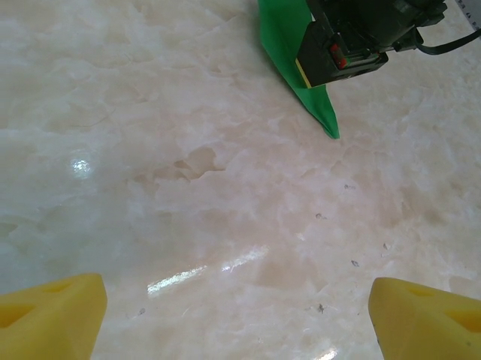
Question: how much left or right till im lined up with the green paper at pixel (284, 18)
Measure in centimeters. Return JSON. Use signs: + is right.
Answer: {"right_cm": 4.9}

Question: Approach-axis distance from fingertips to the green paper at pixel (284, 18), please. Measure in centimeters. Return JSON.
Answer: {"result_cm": 28.7}

